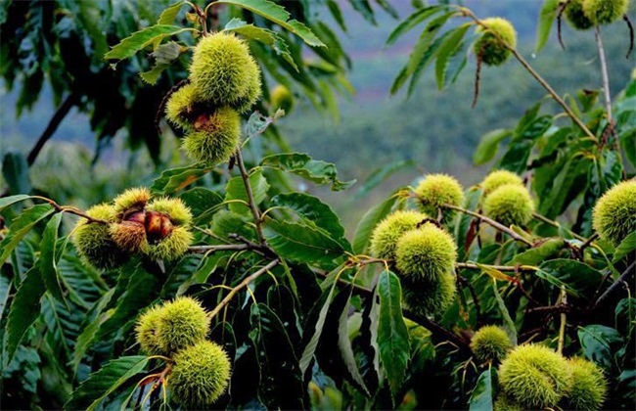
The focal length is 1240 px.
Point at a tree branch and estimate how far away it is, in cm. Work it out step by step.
Location: (490, 223)
Edges: (441, 205), (532, 244)
Span in the image = sqrt((532 - 441)^2 + (244 - 205)^2) = 99 px
Actual span: about 10.0 cm
Depth = focal length * actual span / span in the image = 1240 * 10.0 / 99 = 125.3 cm
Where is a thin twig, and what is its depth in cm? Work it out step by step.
Location: (534, 75)
Edges: (464, 7), (596, 141)
Span in the image = sqrt((596 - 464)^2 + (141 - 7)^2) = 188 px
Actual span: about 23.4 cm
Depth = focal length * actual span / span in the image = 1240 * 23.4 / 188 = 154.3 cm
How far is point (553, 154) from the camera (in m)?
1.554
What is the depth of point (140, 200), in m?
1.126
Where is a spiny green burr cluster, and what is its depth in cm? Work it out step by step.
Location: (215, 97)
Edges: (199, 160), (232, 33)
Span in the image = sqrt((232 - 199)^2 + (160 - 33)^2) = 131 px
Actual span: about 11.7 cm
Depth = focal length * actual span / span in the image = 1240 * 11.7 / 131 = 110.7 cm
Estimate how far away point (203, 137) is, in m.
1.098
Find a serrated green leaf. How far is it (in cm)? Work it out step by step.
Location: (392, 331)
Edges: (387, 271), (395, 398)
Span in the image = sqrt((395 - 387)^2 + (398 - 271)^2) = 127 px
Actual span: about 11.1 cm
Depth = focal length * actual span / span in the image = 1240 * 11.1 / 127 = 108.4 cm
